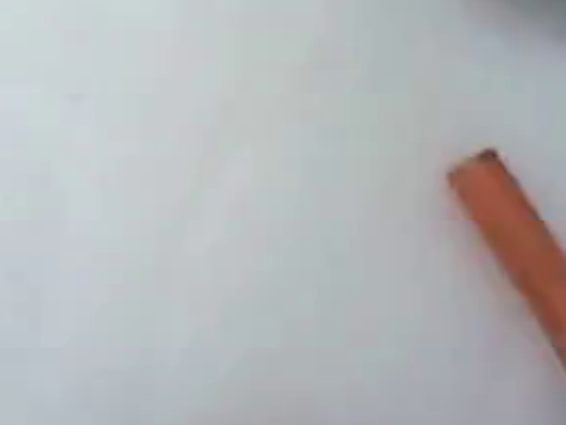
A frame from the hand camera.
direct distance point (517, 132)–point (489, 98) (millimeters) = 13
Distance (point (269, 108), point (408, 44)) (millimeters) = 47
distance from point (535, 185) to point (352, 84) (millimeters) = 64
point (455, 118) camera distance (millimeters) = 285
